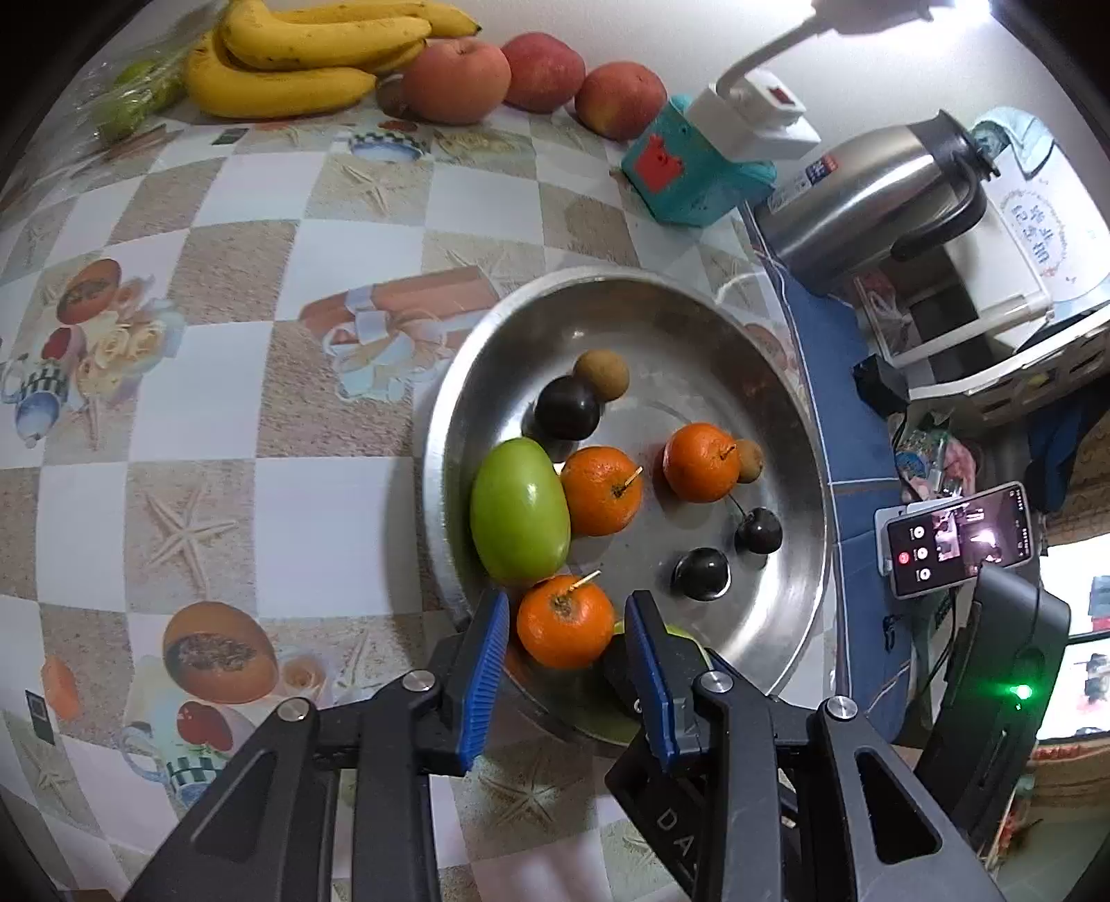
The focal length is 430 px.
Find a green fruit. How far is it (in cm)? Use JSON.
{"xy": [518, 505], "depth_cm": 14.6}
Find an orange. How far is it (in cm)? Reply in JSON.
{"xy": [603, 502], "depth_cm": 16.6}
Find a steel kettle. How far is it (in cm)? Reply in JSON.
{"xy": [861, 208], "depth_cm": 26.1}
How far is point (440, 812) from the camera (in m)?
0.137
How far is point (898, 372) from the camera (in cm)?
35.2
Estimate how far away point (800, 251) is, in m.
0.330
